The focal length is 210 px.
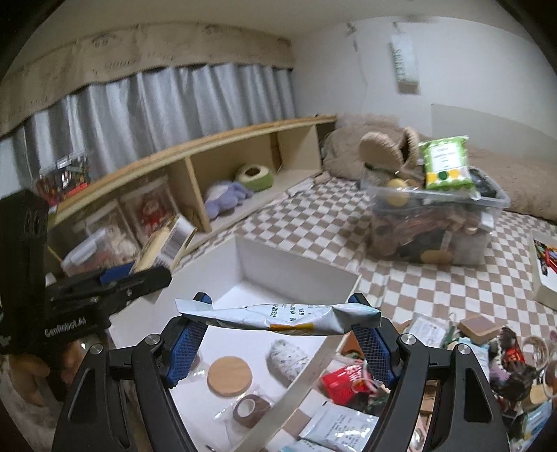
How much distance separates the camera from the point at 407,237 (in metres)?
0.445

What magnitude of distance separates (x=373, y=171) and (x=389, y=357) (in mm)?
465

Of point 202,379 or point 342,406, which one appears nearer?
point 342,406

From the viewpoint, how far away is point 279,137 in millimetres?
1107

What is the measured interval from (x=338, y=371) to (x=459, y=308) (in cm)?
28.7

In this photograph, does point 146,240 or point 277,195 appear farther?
point 277,195

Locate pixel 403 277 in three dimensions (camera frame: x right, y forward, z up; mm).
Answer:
(282, 428, -88)

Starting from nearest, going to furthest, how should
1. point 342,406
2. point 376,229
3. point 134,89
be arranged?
1. point 342,406
2. point 376,229
3. point 134,89

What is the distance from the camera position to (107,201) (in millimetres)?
450

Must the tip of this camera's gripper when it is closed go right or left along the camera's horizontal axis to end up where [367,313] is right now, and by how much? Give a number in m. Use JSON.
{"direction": "right", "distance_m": 0.033}

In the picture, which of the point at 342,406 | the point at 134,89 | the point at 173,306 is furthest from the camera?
the point at 134,89

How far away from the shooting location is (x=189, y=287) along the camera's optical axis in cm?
36.3

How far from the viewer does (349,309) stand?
7.8 centimetres

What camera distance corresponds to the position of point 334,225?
2.131ft

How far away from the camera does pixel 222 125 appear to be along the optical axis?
899 millimetres

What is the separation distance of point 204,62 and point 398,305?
1.174 metres

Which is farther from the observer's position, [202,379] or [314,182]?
[314,182]

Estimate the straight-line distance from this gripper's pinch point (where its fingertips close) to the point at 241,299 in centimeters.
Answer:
32.6

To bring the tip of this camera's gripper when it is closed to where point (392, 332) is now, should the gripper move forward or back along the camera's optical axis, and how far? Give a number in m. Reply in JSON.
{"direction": "back", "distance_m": 0.058}

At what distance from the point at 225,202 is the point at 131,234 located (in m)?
0.333

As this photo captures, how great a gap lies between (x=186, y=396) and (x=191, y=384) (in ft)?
0.080

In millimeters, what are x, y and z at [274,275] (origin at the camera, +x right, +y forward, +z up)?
(-12, 417, -71)

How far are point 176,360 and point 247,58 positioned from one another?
1311 millimetres

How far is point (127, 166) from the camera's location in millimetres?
399

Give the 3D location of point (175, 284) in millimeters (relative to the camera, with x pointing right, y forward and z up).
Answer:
(-181, 335, -77)

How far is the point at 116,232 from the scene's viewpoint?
1.617 feet

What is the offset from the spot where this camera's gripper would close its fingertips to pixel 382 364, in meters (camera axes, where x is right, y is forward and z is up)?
(0.036, -0.066, -0.010)
